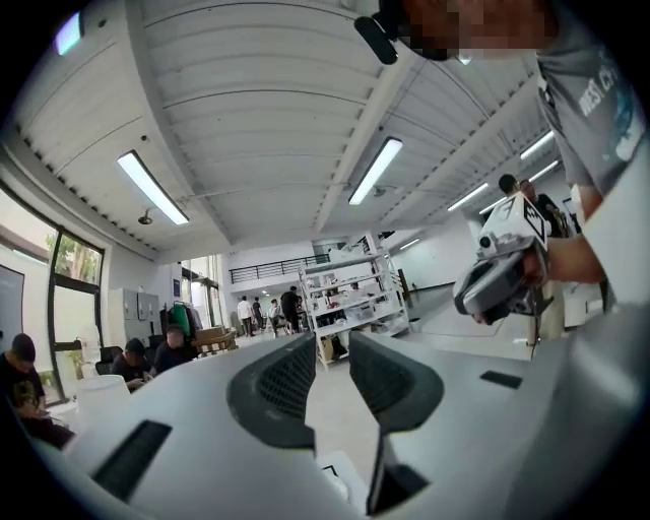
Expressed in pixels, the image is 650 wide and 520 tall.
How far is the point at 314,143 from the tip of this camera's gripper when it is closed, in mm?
2014

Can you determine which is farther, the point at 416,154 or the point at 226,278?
the point at 226,278

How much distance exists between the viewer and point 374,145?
1.720 m

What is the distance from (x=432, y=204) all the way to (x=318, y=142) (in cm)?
387.8

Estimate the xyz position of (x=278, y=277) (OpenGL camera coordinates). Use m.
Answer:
(-1.800, -0.681, -5.433)

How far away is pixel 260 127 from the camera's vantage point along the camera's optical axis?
3.833ft

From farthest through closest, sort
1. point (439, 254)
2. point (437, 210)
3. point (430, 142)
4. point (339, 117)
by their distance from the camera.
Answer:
point (439, 254) → point (437, 210) → point (430, 142) → point (339, 117)

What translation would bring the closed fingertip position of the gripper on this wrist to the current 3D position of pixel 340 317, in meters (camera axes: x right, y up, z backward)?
(0.294, -1.351, -3.448)

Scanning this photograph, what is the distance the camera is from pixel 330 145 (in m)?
1.622

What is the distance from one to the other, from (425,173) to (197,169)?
11.904 ft

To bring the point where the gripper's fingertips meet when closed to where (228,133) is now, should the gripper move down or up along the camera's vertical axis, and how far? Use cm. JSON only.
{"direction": "up", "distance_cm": 128.9}

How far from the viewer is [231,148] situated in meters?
1.269

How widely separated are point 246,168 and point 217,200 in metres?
0.748

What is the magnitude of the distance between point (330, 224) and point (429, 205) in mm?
2955

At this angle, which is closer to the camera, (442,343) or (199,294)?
(442,343)

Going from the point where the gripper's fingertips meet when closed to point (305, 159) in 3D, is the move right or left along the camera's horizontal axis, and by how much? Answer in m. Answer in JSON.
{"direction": "left", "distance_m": 0.302}

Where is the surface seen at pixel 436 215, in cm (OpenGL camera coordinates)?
(356.5, 143.5, -437.8)

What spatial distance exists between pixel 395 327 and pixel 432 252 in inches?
161.18

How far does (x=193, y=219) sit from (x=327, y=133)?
8.059 ft

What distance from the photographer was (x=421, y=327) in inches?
115.47

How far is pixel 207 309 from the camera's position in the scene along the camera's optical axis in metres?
4.286

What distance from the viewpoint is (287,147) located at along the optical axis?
4.945ft

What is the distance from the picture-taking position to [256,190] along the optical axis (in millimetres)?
2003

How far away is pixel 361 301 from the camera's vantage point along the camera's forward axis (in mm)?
2901

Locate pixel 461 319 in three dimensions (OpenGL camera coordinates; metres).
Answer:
(2.769, -1.255, -2.480)

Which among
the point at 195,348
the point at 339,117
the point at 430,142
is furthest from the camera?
the point at 195,348

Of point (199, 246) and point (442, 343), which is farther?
point (199, 246)
